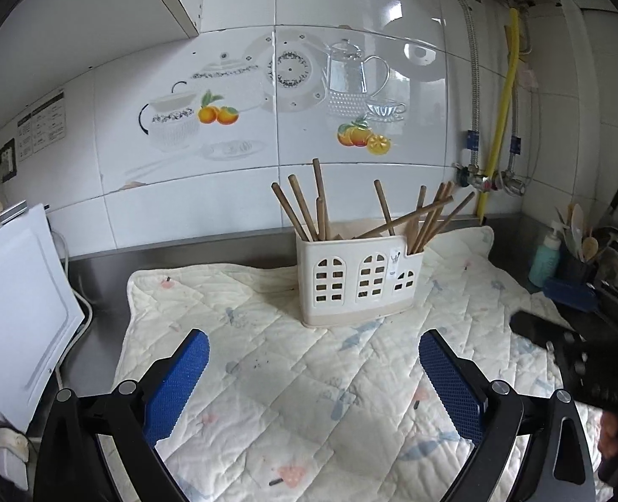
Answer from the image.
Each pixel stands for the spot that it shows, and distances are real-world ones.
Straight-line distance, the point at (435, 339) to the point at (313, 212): 37.8 cm.
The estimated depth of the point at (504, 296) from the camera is 41.2 cm.
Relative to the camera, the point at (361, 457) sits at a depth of 19.7 cm.
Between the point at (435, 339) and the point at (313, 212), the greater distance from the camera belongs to the point at (313, 212).
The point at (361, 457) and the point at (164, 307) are 39.3 cm apart.
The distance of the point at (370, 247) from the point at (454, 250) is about 29.0 cm.
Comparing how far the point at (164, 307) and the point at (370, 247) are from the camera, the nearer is the point at (370, 247).
